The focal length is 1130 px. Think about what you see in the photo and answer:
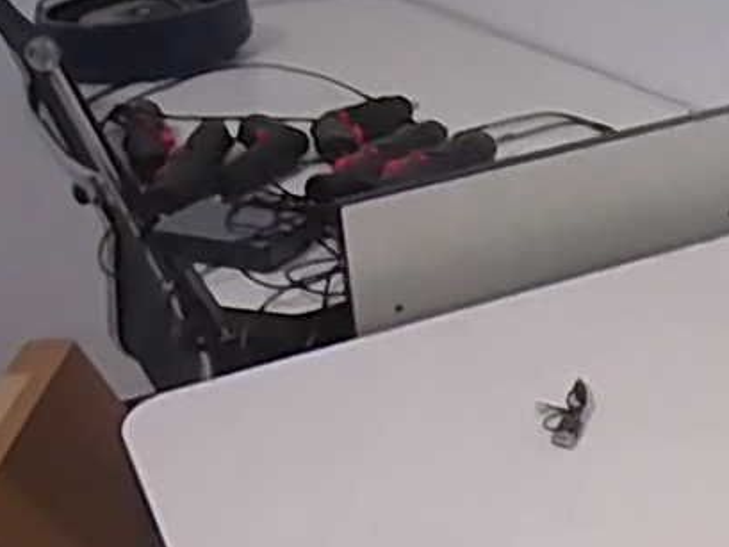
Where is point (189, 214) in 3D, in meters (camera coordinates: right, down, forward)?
(-0.154, -0.052, 1.006)

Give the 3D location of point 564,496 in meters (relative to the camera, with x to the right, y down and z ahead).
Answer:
(0.112, 0.126, 0.627)

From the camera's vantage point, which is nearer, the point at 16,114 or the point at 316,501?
the point at 316,501

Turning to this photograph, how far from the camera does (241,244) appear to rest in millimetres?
903

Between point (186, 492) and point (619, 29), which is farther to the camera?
point (619, 29)

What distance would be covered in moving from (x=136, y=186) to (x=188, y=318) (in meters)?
0.165

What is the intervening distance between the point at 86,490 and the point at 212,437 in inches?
34.85

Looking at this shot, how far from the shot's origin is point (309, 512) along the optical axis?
0.634 meters

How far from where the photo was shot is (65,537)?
151.4cm

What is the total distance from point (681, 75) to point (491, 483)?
1.287 m

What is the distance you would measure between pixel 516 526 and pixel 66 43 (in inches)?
33.97

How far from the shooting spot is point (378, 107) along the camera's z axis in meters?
1.181

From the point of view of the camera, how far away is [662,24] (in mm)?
1731

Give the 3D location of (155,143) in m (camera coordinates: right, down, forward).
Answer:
(-0.215, -0.134, 1.177)

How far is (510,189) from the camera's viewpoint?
0.888 m

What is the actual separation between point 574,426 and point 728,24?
1.241m

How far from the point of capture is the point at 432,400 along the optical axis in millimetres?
725

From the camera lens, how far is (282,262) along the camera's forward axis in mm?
936

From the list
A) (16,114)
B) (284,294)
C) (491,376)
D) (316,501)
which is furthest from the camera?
(16,114)

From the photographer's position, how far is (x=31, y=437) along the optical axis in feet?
4.876

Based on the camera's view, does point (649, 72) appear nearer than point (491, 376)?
No

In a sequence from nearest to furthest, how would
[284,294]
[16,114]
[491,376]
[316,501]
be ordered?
[316,501], [491,376], [284,294], [16,114]

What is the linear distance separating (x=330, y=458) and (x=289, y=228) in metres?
0.300
